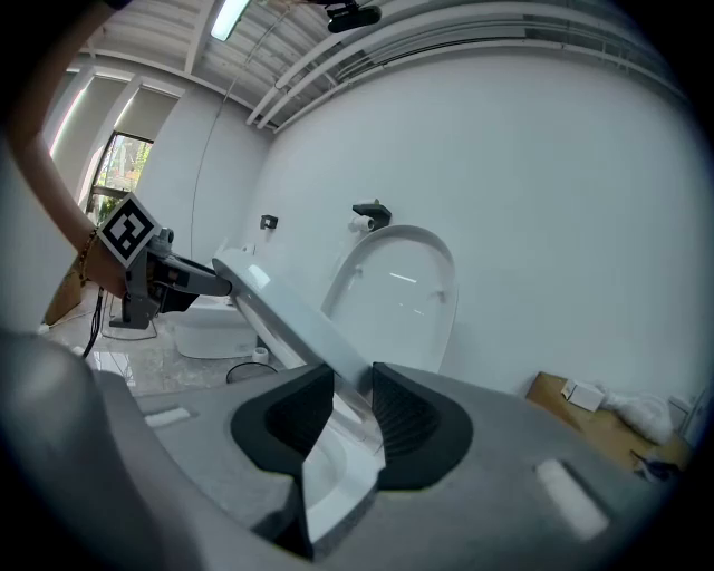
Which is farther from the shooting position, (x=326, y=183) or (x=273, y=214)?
(x=273, y=214)

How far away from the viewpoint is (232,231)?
1944 mm

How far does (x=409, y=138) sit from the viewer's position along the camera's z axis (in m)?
0.701

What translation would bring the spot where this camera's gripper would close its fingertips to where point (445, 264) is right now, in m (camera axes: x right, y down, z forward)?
(0.247, -0.103, 0.309)

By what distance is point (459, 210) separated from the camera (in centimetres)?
56.4

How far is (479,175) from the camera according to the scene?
515mm

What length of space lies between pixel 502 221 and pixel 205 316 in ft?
4.954

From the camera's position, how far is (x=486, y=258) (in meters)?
0.500

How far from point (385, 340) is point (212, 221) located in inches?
98.28

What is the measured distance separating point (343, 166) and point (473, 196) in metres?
0.803

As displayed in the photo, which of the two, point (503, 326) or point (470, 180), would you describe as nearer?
point (503, 326)

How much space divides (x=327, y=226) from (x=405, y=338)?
797 millimetres

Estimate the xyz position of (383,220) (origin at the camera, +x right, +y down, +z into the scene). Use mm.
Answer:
(126, -284, 725)

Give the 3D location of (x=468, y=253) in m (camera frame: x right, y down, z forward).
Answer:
(0.407, -0.109, 0.541)

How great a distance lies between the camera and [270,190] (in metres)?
1.596

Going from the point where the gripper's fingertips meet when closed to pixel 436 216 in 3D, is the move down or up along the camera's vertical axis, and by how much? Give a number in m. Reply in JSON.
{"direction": "up", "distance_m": 0.321}

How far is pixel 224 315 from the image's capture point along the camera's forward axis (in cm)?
89.0

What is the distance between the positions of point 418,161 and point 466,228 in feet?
1.343

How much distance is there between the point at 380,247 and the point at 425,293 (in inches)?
8.05

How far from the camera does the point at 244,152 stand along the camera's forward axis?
68.63 inches

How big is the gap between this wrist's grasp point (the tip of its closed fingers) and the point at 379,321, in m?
0.383

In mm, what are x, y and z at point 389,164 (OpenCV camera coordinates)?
(181, -618, 763)

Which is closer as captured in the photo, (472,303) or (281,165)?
(472,303)

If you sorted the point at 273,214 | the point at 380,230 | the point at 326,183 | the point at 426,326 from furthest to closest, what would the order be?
the point at 273,214, the point at 326,183, the point at 380,230, the point at 426,326

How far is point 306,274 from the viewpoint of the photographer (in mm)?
1055

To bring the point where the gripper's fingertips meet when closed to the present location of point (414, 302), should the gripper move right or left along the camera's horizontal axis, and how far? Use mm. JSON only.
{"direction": "right", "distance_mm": 167}

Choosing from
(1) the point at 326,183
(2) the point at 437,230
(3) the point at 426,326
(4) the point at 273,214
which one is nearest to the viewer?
(3) the point at 426,326
